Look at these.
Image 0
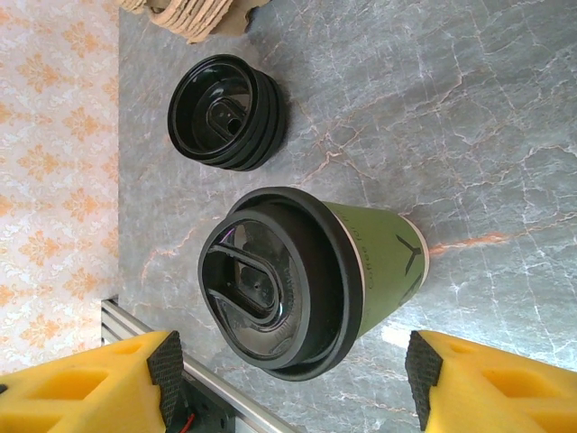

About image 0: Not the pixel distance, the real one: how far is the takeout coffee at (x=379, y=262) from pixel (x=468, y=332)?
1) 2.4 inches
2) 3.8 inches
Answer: 2
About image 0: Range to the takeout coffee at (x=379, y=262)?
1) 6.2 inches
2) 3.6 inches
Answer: 1
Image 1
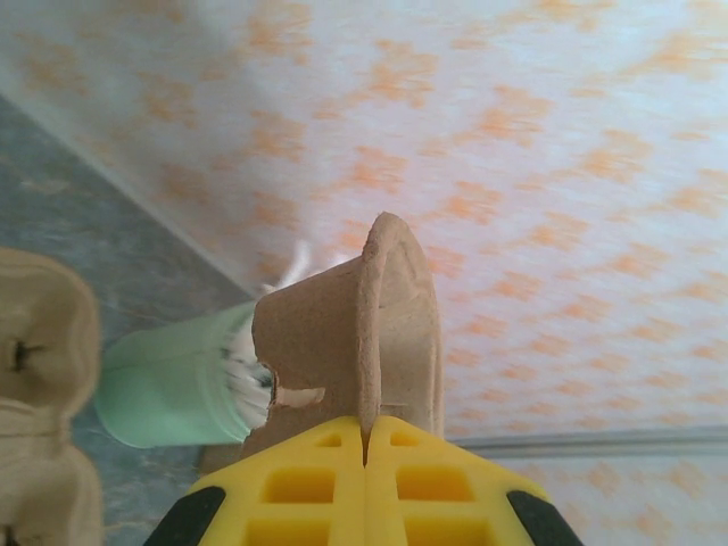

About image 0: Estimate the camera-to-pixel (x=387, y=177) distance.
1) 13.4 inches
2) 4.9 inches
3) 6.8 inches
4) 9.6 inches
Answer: 4
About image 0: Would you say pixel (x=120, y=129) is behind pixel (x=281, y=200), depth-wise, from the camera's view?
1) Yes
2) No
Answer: 1
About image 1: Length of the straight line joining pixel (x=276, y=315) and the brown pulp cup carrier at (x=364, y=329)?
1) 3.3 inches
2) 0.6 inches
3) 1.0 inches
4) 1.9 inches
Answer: 4
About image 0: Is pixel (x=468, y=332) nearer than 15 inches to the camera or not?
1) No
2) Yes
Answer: 2
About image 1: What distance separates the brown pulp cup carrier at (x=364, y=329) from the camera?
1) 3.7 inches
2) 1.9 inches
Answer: 1
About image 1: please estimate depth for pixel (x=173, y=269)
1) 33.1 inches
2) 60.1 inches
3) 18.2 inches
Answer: 3
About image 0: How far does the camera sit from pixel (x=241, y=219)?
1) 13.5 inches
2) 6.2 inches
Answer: 2
